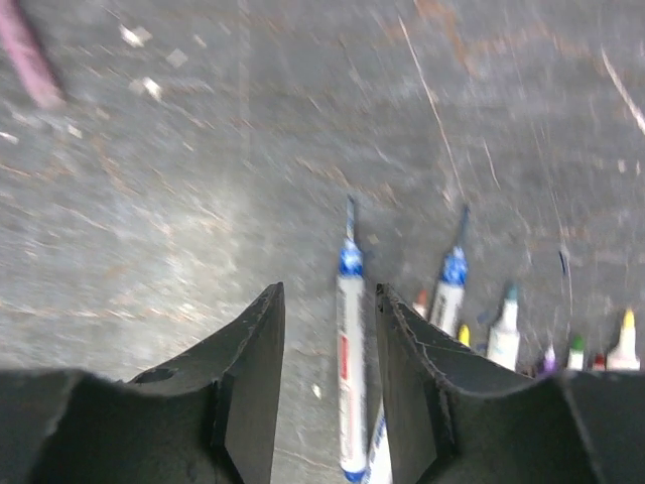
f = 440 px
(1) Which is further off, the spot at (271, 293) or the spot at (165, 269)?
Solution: the spot at (165, 269)
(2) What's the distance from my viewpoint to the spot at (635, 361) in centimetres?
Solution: 18.6 centimetres
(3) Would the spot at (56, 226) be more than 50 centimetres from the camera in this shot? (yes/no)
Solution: no
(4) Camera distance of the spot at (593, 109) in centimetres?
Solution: 18.8 centimetres
